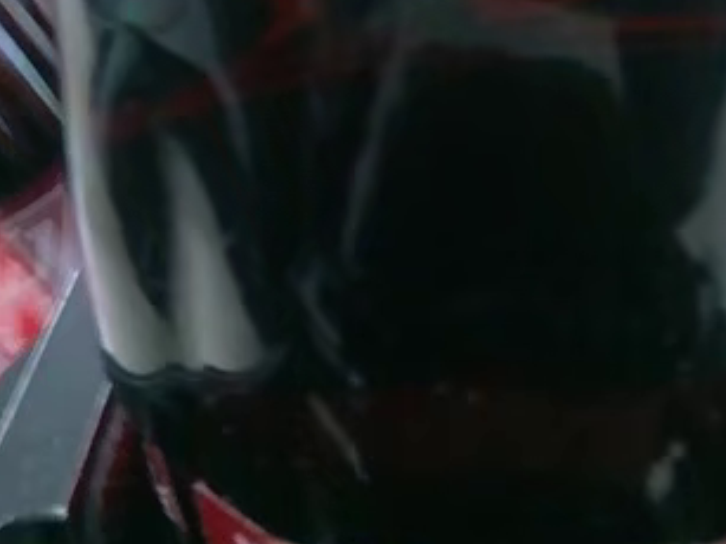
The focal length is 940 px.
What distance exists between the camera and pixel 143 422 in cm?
6.3

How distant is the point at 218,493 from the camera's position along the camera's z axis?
0.200 ft

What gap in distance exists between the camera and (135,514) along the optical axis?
0.214 ft

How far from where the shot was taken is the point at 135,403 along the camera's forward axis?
0.063 metres
